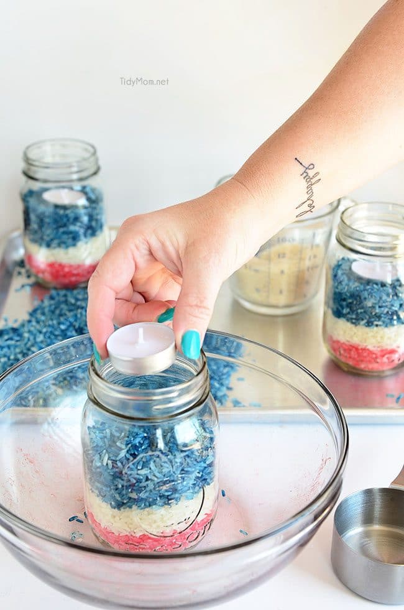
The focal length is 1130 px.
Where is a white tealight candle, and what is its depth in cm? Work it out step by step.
Location: (142, 348)
Endpoints: (108, 352), (174, 344)
Apparent size = sqrt((174 - 108)**2 + (352 - 344)**2) = 66 px
True size ~ 3.8 cm
Depth = focal length * true size / apparent size = 1130 * 3.8 / 66 = 65.1 cm
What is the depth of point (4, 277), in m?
1.08
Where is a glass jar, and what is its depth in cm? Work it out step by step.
Location: (150, 456)
Endpoints: (150, 376), (150, 549)
Apparent size = 549 - 376 = 173 px
True size ~ 10.2 cm
Depth = focal length * true size / apparent size = 1130 * 10.2 / 173 = 66.6 cm
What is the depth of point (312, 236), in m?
0.98
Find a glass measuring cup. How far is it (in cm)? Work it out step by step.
Location: (286, 266)
Endpoints: (250, 309), (339, 200)
Apparent size = sqrt((339 - 250)**2 + (309 - 200)**2) = 141 px
True size ~ 12.3 cm
Depth = focal length * true size / apparent size = 1130 * 12.3 / 141 = 98.6 cm
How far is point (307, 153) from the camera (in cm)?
71.5
